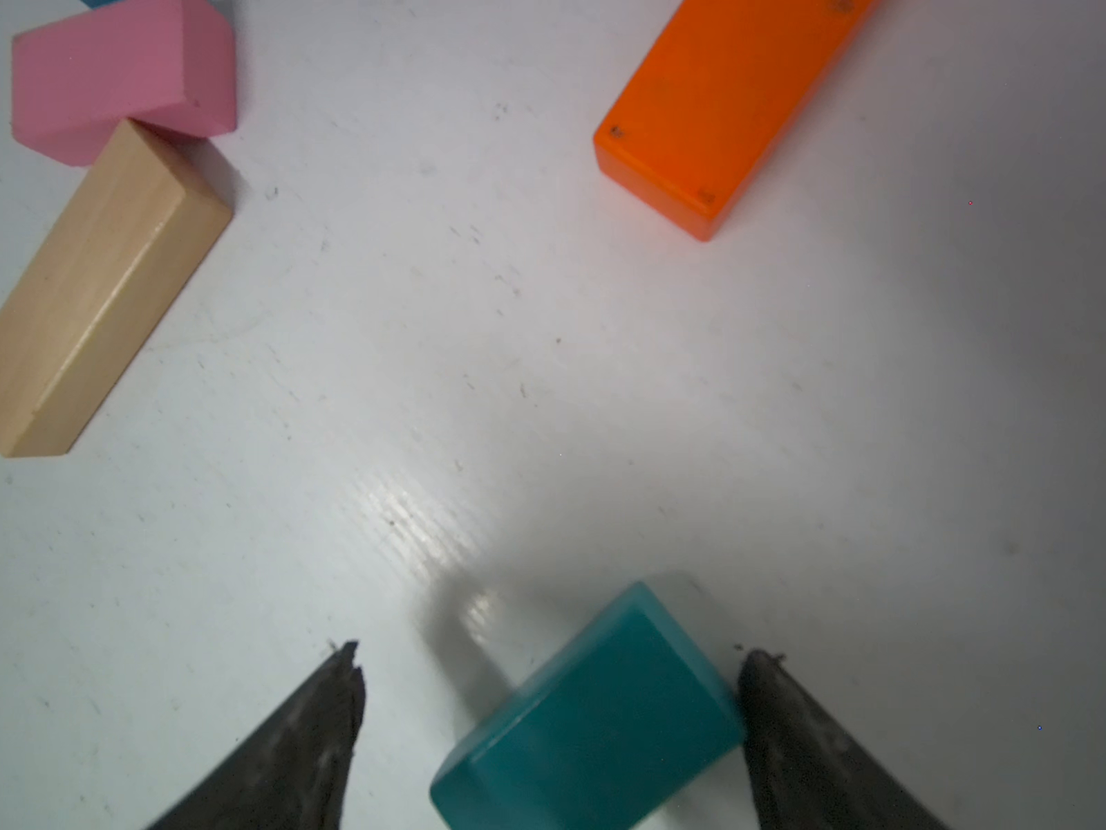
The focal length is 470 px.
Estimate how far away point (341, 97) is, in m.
0.113
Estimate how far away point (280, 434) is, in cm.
11.8
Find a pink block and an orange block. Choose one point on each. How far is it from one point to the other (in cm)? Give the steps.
Pink block: at (139, 59), depth ≈ 11.4 cm
Orange block: at (734, 64), depth ≈ 8.2 cm
Gap in the image plane ≈ 13.4 cm
Depth gap = 11.4 − 8.2 = 3.2 cm
Distance = √(gap in the image plane² + depth gap²) = √(13.4² + 3.2²) = 13.8 cm
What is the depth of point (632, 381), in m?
0.098
